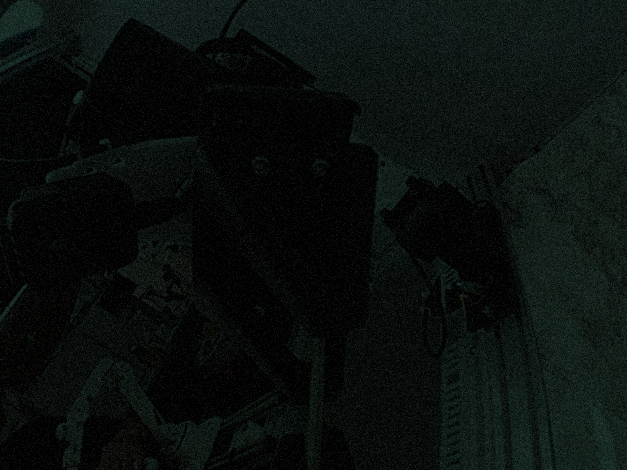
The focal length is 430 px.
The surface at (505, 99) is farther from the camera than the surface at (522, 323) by 16.6 centimeters.
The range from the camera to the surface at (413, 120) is 63.8 centimeters.
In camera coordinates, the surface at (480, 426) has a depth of 36.9 centimeters.
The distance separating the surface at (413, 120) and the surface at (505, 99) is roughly 14.8 centimeters.
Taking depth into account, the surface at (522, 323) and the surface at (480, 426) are 11.5 centimeters apart.
